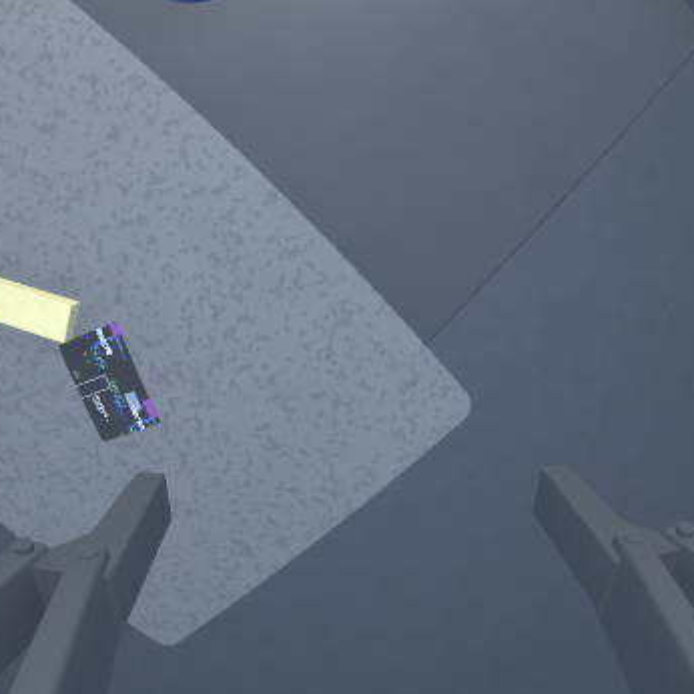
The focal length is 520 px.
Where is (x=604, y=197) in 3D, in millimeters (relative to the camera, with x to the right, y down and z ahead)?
(617, -361, 1095)

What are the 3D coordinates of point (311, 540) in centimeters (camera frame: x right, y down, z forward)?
(-2.9, 16.5, 41.6)

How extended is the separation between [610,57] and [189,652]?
1.688 meters

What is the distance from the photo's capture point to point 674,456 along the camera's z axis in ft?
4.306

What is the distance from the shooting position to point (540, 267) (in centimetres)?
112.5

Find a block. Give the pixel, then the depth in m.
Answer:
(25, 307), 0.325 m

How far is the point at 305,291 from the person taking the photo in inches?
14.24

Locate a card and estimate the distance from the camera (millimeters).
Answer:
[109,382], 363 millimeters

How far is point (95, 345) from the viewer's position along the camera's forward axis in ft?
1.162

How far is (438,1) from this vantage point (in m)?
0.317

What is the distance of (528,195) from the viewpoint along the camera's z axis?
361 millimetres

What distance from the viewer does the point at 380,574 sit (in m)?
1.304

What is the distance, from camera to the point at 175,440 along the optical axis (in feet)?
1.249

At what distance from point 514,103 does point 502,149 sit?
1.51 inches
